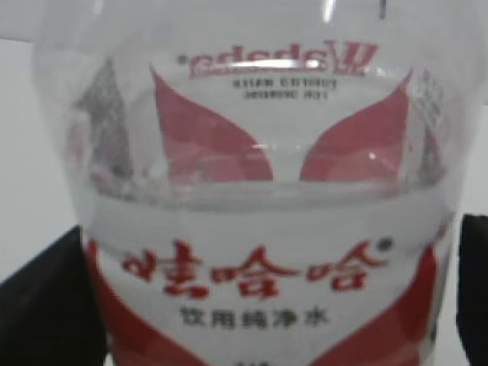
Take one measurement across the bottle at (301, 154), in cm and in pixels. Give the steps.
Real size ~ 22.3 cm
Edge pixels: (59, 154), (466, 154)
Apparent size = 466 - 59 = 407 px
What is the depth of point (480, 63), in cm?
36.3
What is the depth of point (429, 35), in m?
0.36
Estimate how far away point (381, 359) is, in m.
0.09
